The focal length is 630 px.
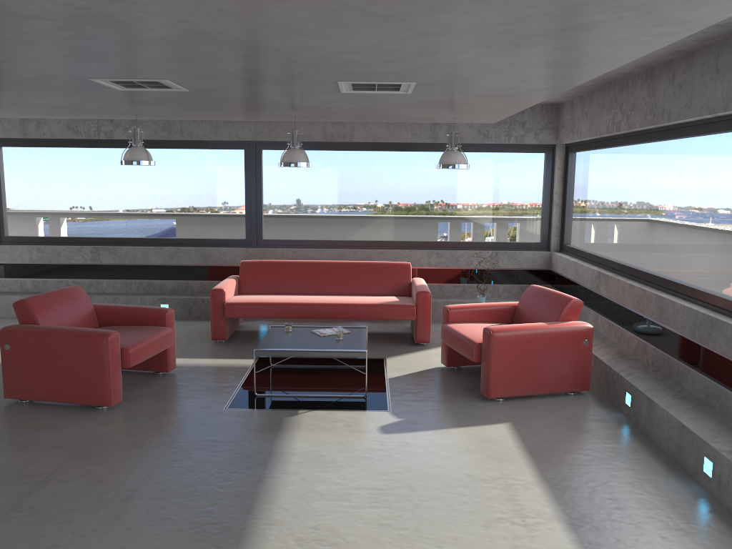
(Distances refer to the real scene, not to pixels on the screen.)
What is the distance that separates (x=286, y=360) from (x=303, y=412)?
1.57 metres

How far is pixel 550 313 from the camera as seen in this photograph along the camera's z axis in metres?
6.02

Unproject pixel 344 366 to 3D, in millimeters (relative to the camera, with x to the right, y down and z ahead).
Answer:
(-221, 962, 6642)

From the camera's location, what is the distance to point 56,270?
903cm

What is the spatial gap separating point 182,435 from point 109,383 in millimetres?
916

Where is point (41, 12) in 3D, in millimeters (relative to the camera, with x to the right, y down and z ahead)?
(-1390, -1124, 2719)

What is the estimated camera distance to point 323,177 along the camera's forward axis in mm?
8970

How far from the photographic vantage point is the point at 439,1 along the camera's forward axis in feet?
8.16

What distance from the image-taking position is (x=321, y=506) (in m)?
3.81

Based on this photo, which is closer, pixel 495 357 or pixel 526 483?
pixel 526 483

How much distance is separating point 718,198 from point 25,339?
579cm

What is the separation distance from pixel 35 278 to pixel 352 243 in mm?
4550

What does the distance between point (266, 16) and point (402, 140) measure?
20.1ft

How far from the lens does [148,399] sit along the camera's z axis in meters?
5.62

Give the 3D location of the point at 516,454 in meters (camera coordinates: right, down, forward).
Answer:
(1.08, 1.30, 4.56)

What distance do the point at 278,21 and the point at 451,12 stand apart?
2.53ft

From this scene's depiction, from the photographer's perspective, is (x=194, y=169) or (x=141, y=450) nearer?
(x=141, y=450)

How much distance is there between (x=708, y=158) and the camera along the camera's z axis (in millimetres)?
5190

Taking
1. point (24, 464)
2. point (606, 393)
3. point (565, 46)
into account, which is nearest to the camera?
point (565, 46)

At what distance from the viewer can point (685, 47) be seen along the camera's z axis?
4.93m

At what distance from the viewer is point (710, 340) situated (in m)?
4.77

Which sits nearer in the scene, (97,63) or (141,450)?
(97,63)

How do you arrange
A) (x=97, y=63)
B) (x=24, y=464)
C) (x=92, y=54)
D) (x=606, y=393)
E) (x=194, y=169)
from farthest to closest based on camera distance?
(x=194, y=169)
(x=606, y=393)
(x=24, y=464)
(x=97, y=63)
(x=92, y=54)
